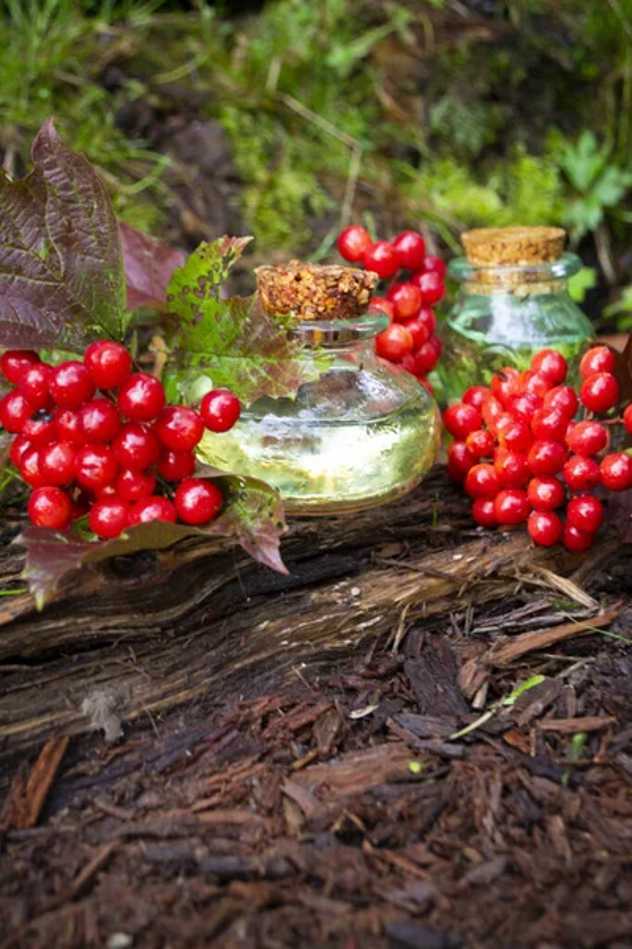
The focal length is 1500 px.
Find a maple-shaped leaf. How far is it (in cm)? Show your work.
Position in the image: (157, 535)
Opposite edges: (24, 567), (280, 513)
Apparent size = sqrt((280 - 24)^2 + (567 - 513)^2) = 262 px
True size: about 4.8 cm
Depth = focal length * true size / apparent size = 1500 * 4.8 / 262 = 27.5 cm
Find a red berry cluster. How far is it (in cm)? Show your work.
Position in the image: (402, 294)
Opposite edges: (357, 225), (428, 388)
Apparent size = sqrt((428 - 357)^2 + (388 - 225)^2) = 178 px
True size: about 4.0 cm
Depth = focal length * true size / apparent size = 1500 * 4.0 / 178 = 33.7 cm
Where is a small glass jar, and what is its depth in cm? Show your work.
Position in the image: (337, 426)
Opposite edges: (217, 467), (425, 391)
Apparent size = sqrt((425 - 217)^2 + (467 - 391)^2) = 221 px
True size: about 4.6 cm
Depth = focal length * true size / apparent size = 1500 * 4.6 / 221 = 31.2 cm
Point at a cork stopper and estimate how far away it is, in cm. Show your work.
Position in the image: (315, 290)
Opposite edges: (258, 288), (372, 293)
Apparent size = sqrt((372 - 258)^2 + (293 - 288)^2) = 114 px
True size: about 2.3 cm
Depth = focal length * true size / apparent size = 1500 * 2.3 / 114 = 30.3 cm
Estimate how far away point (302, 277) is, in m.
0.304
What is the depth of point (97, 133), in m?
0.473
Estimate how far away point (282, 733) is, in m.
0.281
